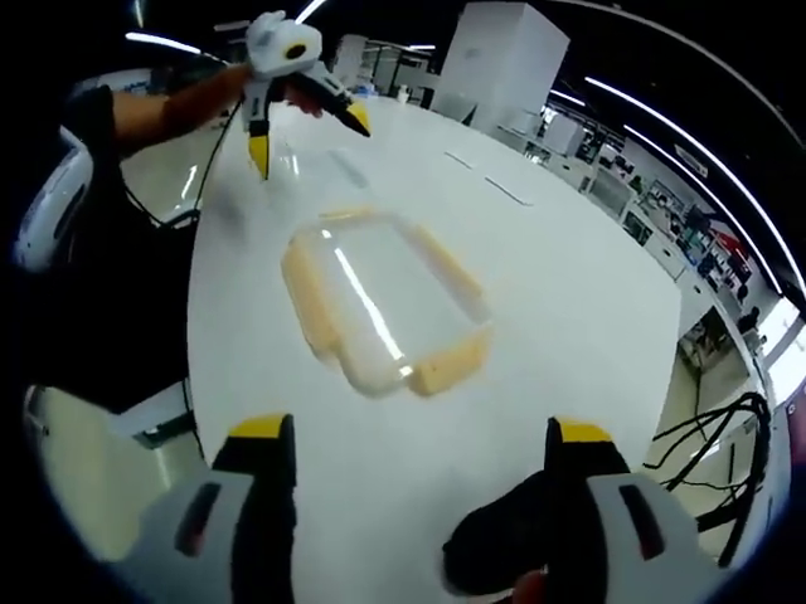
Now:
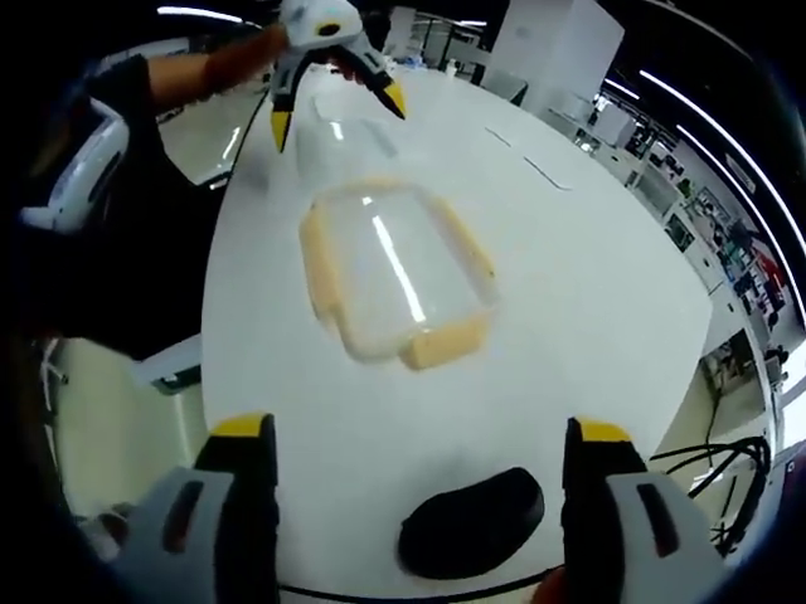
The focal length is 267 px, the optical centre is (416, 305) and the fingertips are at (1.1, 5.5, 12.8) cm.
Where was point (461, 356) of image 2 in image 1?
[466, 377]
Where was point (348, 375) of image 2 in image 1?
[355, 409]
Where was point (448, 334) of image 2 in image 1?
[452, 355]
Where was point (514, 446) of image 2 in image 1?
[527, 456]
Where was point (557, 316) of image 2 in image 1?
[545, 326]
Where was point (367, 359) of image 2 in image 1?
[375, 392]
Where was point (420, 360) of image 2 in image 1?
[428, 386]
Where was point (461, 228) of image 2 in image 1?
[443, 252]
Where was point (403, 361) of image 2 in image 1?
[412, 389]
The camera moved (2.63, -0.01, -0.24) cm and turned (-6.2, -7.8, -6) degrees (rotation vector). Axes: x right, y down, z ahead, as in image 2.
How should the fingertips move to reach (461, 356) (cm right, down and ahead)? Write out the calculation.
Match in image 1: (466, 377)
Lens distortion: small
Without the rotation = (466, 377) rotated by (6.2, 7.8, 6) degrees = (497, 355)
Parallax in x = 497 - 461 = 36 px
Pixels from centre = 497 - 416 = 81 px
Depth = (focal length · move right - pixels from centre · move ahead) / parallax = (267 · 2.63 - 81 · (-0.24)) / 36 = (702.21 - (-19.44)) / 36 = 721.65 / 36 = 20.0 cm
Right of the camera ≈ 3.5 cm
Down from the camera ≈ 3.9 cm
Offset = (right, down, depth) - fingertips = (3.5, 3.9, 20.0) - (1.1, 5.5, 12.8) = (2.4, -1.6, 7.2) cm
Between the fingers? no
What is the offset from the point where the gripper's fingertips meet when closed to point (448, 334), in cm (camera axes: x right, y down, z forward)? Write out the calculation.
Match in image 1: (452, 355)
Lens distortion: small
Without the rotation = (452, 355) rotated by (6.2, 7.8, 6) degrees = (485, 332)
Parallax in x = 485 - 448 = 37 px
Pixels from centre = 485 - 416 = 69 px
Depth = (focal length · move right - pixels from centre · move ahead) / parallax = (267 · 2.63 - 69 · (-0.24)) / 37 = (702.21 - (-16.56)) / 37 = 718.77 / 37 = 19.4 cm
Right of the camera = (x - centre x) · depth / focal length = (448 - 416) · 19.4 / 267 = 2.3 cm
Down from the camera = (y - centre y) · depth / focal length = (334 - 305) · 19.4 / 267 = 2.1 cm
Offset = (right, down, depth) - fingertips = (2.3, 2.1, 19.4) - (1.1, 5.5, 12.8) = (1.2, -3.4, 6.6) cm
Between the fingers? no
